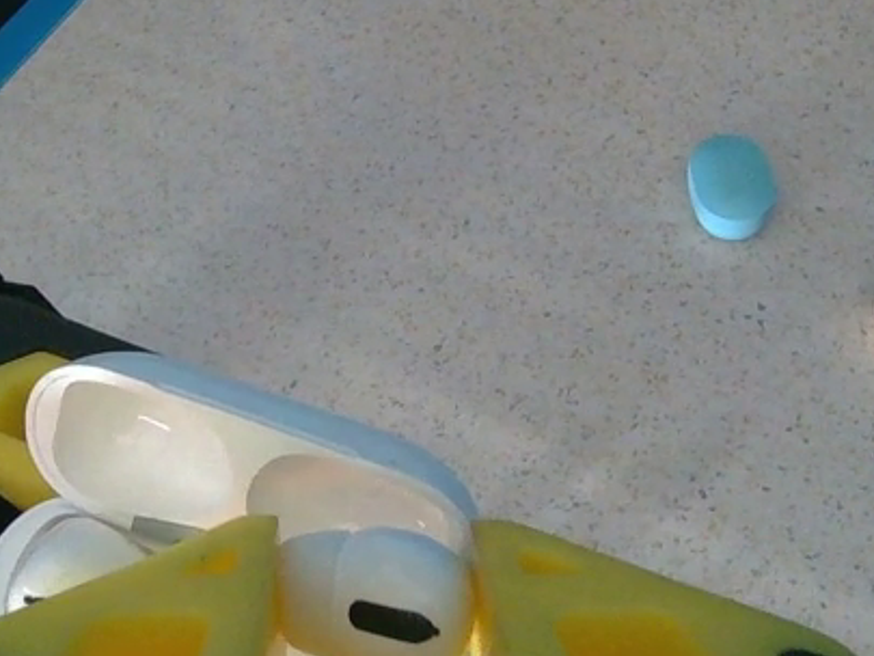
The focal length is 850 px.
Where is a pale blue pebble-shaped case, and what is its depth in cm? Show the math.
Pixel: (734, 193)
Opposite edges: (689, 188), (775, 188)
Size in the image = 775 - 689 = 86 px
Real size ~ 4.3 cm
Depth = focal length * real size / size in the image = 850 * 4.3 / 86 = 42.5 cm
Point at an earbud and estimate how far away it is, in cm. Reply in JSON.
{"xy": [374, 598], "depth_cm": 8.2}
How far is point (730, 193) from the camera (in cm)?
45.0
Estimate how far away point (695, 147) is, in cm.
50.1
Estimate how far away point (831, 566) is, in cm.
36.8
